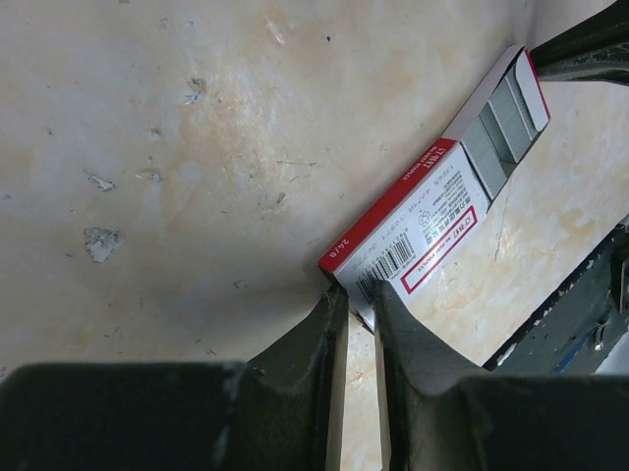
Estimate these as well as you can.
Estimate the true distance between the surface at (466, 287) and the surface at (452, 356). [inches] Round it.
Answer:
~5 inches
Please tell me the depth of the surface at (452, 356) as seen from the camera. [inches] Round it.
Answer:
~3 inches
The surface at (7, 217) and the surface at (257, 155): distance? [inches] Round it.
Answer:
~2 inches
How far off is the surface at (257, 155) from whoever took this picture? [inches] Round it.
Answer:
~5 inches
For the log: distance between the surface at (228, 202) and the surface at (517, 209)? [inches] Round it.
Answer:
~6 inches
